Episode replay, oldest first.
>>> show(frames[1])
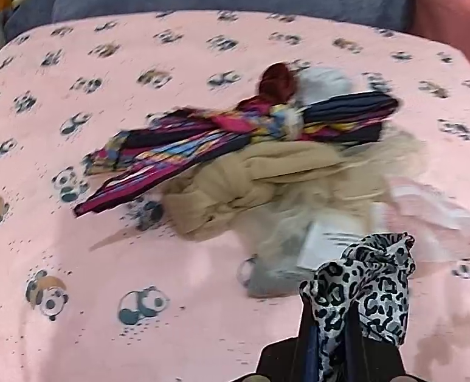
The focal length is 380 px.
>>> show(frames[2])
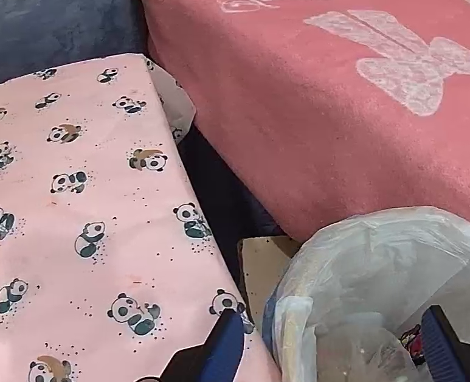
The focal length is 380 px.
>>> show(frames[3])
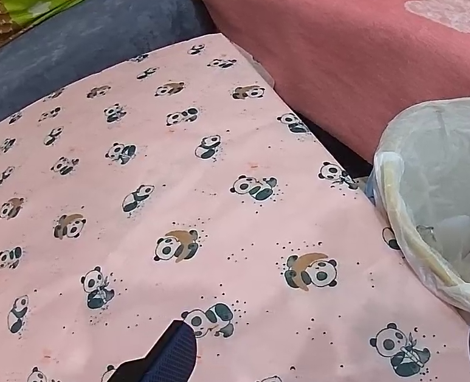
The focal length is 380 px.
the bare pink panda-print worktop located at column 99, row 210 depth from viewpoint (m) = 0.325
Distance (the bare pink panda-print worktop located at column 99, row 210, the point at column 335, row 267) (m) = 0.212
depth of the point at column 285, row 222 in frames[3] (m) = 0.274
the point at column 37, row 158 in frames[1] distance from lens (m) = 0.302
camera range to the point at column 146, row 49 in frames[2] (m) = 0.759
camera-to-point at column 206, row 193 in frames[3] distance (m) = 0.311
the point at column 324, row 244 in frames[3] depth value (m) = 0.254
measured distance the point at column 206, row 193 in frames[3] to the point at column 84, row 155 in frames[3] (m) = 0.166
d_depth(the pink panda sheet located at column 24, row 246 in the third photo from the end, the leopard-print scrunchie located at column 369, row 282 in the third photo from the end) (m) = 0.127
